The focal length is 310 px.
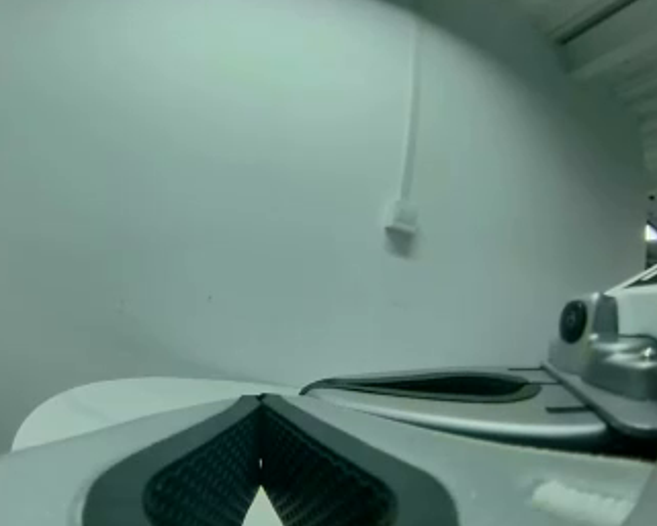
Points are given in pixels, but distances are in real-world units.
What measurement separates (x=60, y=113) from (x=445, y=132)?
4.195ft

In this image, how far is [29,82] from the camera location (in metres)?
0.589

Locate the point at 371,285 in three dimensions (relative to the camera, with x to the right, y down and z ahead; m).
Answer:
(0.132, 0.069, 0.958)

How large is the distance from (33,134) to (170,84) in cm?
45.2

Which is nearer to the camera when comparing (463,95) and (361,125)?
(361,125)

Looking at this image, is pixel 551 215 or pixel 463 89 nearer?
pixel 463 89

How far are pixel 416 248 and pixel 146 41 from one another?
109.4 centimetres

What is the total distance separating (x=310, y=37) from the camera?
89.1 cm

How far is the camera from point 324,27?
35.76 inches

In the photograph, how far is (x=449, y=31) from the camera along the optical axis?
3.578ft

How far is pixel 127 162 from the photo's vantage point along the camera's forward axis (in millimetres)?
718

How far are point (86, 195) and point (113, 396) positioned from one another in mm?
555

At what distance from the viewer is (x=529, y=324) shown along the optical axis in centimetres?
120.8

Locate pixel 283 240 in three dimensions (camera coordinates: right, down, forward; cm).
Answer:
(-12.7, -6.4, 86.6)

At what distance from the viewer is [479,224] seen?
1.105m

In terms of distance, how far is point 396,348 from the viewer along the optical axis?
3.252 ft

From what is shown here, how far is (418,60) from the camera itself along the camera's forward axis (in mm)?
1030

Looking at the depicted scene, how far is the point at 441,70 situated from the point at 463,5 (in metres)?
0.481

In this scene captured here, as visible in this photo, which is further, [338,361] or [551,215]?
[551,215]

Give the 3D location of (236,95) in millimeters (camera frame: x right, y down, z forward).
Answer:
(-262, -505, 816)

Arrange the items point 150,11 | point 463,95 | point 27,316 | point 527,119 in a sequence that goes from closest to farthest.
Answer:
point 27,316 → point 150,11 → point 463,95 → point 527,119

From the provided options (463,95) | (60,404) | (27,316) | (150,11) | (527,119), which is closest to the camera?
(60,404)

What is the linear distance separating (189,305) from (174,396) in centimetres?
26.1
